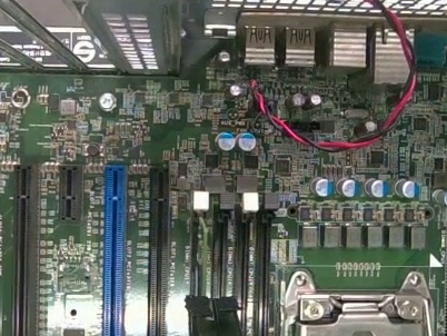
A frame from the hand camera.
Is the separation between the processor socket located at <359, 315> and the camera under 10cm? Yes or no?
no
Looking at this photo, what's the depth of the surface at <146, 186>?
20.6cm
What is the depth value of the surface at <139, 146>?
20.5cm
